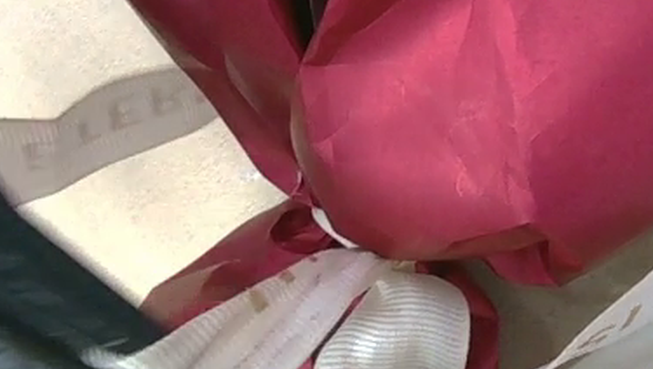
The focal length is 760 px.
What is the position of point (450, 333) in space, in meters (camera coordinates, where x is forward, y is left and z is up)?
(0.121, -0.020, -0.024)

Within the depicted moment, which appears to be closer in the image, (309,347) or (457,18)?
(457,18)

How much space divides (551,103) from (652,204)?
0.071 ft

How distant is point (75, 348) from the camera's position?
8.6 centimetres

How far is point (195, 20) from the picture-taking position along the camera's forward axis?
0.117m

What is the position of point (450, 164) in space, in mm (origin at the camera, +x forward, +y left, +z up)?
(98, -16, 3)

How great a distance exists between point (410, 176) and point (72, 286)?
0.145 ft

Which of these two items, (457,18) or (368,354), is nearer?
(457,18)

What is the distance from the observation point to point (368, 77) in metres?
0.101

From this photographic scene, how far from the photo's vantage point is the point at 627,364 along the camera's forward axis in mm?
139

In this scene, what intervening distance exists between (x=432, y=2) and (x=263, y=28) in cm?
2.4

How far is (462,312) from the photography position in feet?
0.410

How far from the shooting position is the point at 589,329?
0.139 meters

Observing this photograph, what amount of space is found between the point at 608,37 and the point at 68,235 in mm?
211

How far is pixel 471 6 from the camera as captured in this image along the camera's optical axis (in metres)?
0.089

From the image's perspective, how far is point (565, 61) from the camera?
8.5cm

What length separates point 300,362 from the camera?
120mm

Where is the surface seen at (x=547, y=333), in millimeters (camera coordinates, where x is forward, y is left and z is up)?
(154, -47, -31)

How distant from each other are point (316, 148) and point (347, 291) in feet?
0.082
